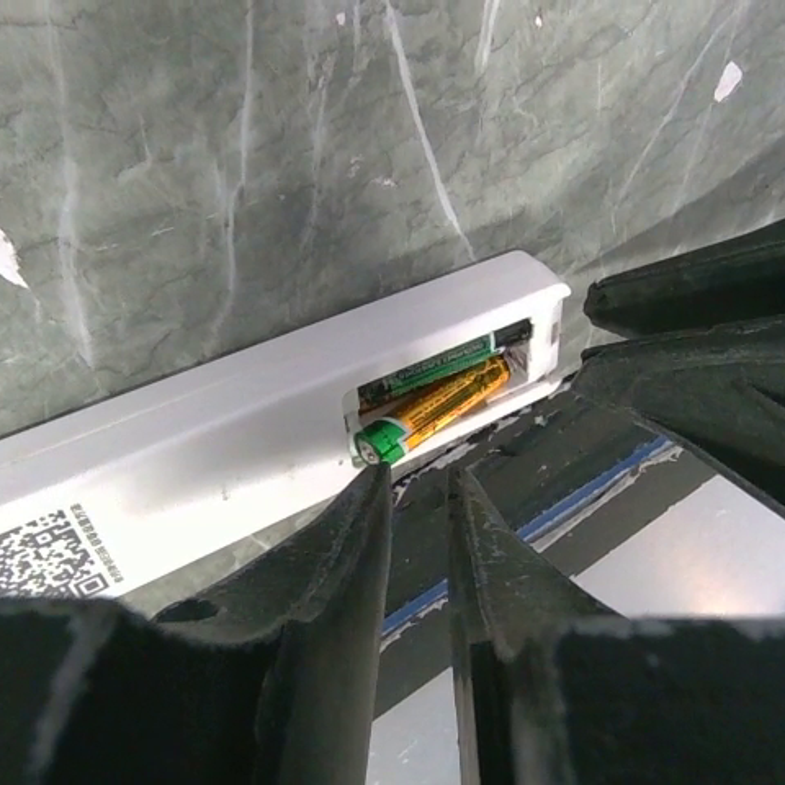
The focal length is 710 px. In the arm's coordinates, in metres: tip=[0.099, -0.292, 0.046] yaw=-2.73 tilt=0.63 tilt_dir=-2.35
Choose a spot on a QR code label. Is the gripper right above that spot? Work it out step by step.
QR code label: pixel (46, 560)
Where the gripper would land: (390, 448)
Gap right in the image: about -0.070 m
Gap up in the image: about 0.001 m
Image right, in the arm's axes = (cos(yaw), sin(yaw)) = (cos(-2.73), sin(-2.73)) = (-0.916, -0.400)
Image up, in the arm's axes = (-sin(yaw), cos(yaw)) = (0.400, -0.916)
Move = gap right * image right + gap up * image up = -0.070 * (-0.916, -0.400) + 0.001 * (0.400, -0.916) = (0.065, 0.027) m
New position = tip + move = (0.099, -0.292) + (0.065, 0.027) = (0.164, -0.265) m
Distance to move = sqrt(0.065^2 + 0.027^2) = 0.070 m
Lined up (within 0.02 m)? 0.070 >= 0.02, so no
